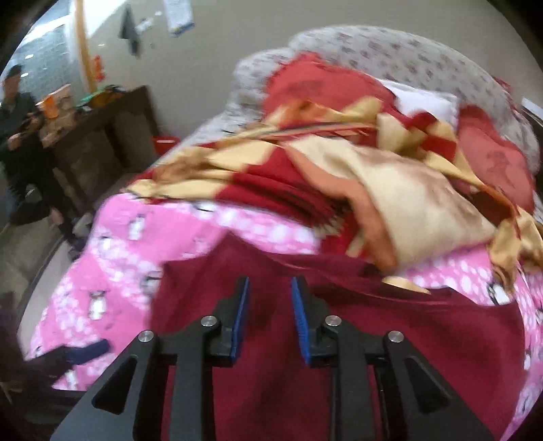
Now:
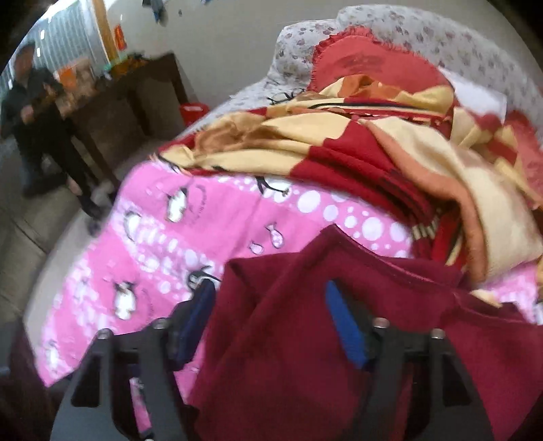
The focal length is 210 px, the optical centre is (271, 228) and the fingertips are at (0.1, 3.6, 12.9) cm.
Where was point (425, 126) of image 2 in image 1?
[338, 139]
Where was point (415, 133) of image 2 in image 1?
[325, 147]
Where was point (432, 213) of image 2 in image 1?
[332, 213]
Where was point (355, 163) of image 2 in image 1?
[266, 182]
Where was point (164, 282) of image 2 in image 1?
[126, 288]
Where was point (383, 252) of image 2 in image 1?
[285, 251]
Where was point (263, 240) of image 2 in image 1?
[191, 248]
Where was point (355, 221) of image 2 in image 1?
[262, 229]
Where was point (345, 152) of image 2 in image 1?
[260, 175]
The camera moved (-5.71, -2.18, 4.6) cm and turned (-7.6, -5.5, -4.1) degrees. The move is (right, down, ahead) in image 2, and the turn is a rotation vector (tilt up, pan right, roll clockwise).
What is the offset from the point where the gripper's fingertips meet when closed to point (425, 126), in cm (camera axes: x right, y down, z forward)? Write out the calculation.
In image 1: (338, 139)
Lens distortion: too large to triangulate
Estimated depth ~ 16.6 cm
Right of the camera ~ 17.1 cm
Down from the camera ~ -11.3 cm
From the fingertips = (right, down, depth) - fingertips = (17.1, -11.3, 16.6) - (0.1, 3.6, 12.9) = (17.0, -14.9, 3.7) cm
If I closed now, would that point be between the fingertips? no
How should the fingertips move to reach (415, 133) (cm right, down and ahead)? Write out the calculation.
In image 1: (325, 147)
Lens distortion: too large to triangulate
Estimated depth ~ 16.7 cm
Right of the camera ~ 15.2 cm
Down from the camera ~ -10.1 cm
From the fingertips = (right, down, depth) - fingertips = (15.2, -10.1, 16.7) - (0.1, 3.6, 12.9) = (15.1, -13.7, 3.8) cm
If I closed now, would that point be between the fingertips? no
